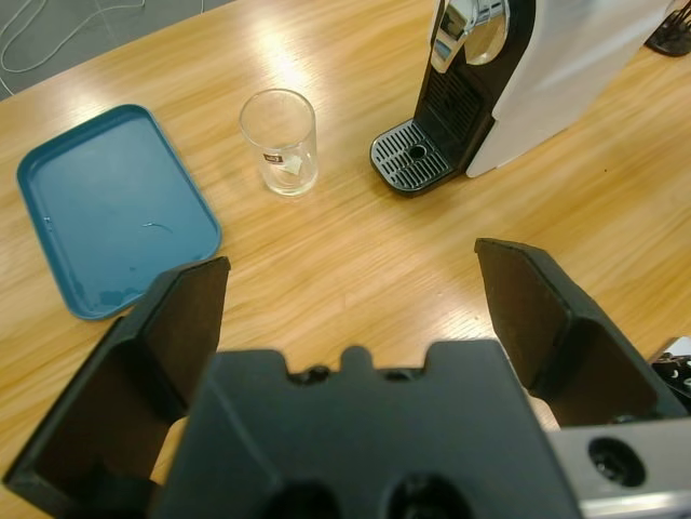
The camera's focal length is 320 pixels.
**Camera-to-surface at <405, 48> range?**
0.446 m

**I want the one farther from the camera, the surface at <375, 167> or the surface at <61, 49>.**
The surface at <61, 49>

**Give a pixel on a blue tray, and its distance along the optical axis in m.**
<109, 211>, 0.360 m

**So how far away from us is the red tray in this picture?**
Not in this picture

